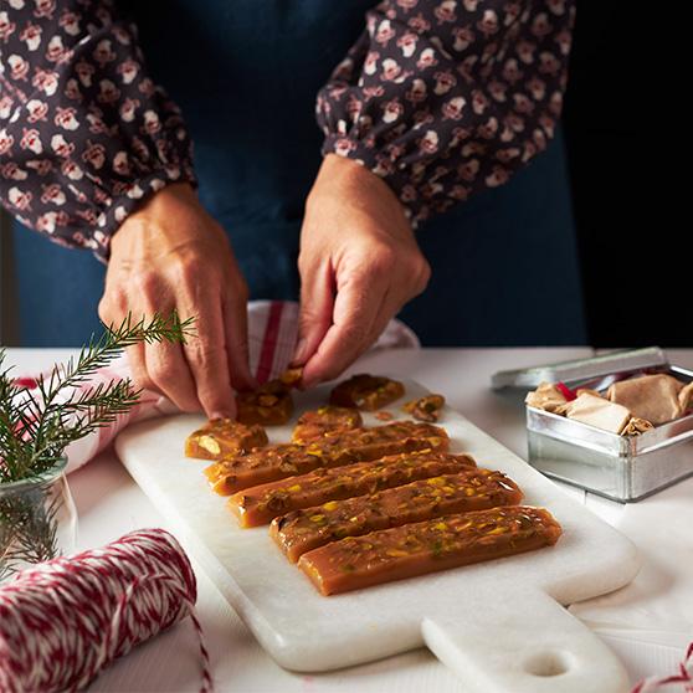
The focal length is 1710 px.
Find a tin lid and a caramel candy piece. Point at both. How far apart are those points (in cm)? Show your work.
Tin lid: pixel (580, 369), depth ≈ 119.1 cm
Caramel candy piece: pixel (427, 548), depth ≈ 96.7 cm
Offset across the image ≈ 15.2 cm
Depth offset = 119.1 − 96.7 = 22.4 cm
Distance = √(offset across the image² + depth offset²) = √(15.2² + 22.4²) = 27.1 cm
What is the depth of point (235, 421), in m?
1.177
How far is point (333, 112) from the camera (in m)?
1.316
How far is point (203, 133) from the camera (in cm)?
147.6
